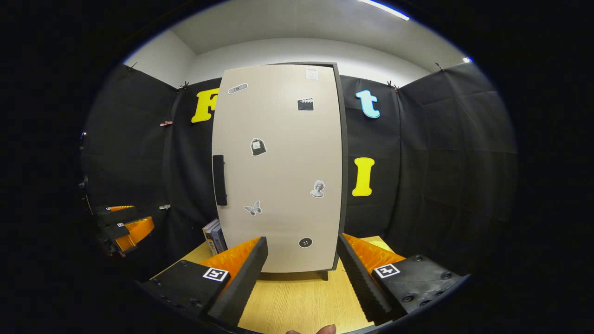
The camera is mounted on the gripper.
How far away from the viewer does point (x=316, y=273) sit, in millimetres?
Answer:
Depth: 559 millimetres.
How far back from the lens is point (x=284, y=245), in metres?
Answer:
It's roughly 0.383 metres from the lens.
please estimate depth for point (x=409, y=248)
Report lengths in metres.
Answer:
I'd estimate 0.753 metres.
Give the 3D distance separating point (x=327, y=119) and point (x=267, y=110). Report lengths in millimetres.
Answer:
Somewhere around 162 millimetres.
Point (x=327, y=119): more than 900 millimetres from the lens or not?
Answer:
no
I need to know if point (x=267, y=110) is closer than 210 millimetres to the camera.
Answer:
no
